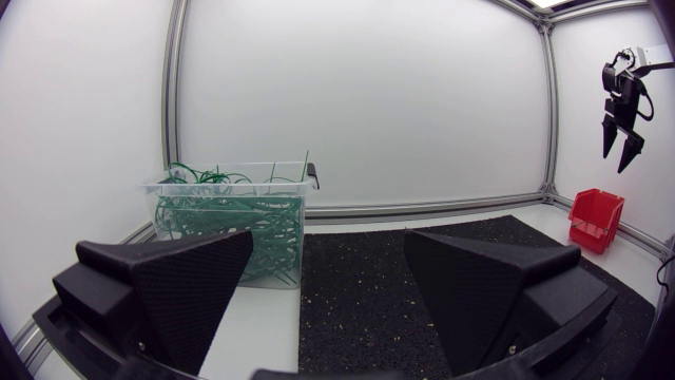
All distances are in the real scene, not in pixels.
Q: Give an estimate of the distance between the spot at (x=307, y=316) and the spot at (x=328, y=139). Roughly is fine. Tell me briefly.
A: Roughly 44 centimeters in a straight line.
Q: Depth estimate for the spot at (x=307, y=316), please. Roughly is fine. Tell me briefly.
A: 27 centimeters from the camera.
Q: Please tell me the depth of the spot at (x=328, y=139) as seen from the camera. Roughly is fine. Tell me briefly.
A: Around 61 centimeters.
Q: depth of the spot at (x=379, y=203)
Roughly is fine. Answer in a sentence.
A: Its depth is about 65 centimeters.
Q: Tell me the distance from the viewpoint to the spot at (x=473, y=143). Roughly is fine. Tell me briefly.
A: 65 centimeters, roughly.
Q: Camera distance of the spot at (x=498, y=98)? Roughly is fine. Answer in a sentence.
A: I'd estimate 62 centimeters.
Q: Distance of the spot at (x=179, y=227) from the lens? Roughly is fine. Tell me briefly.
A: 30 centimeters or so.
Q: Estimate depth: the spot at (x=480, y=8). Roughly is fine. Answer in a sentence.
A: It's about 56 centimeters away.
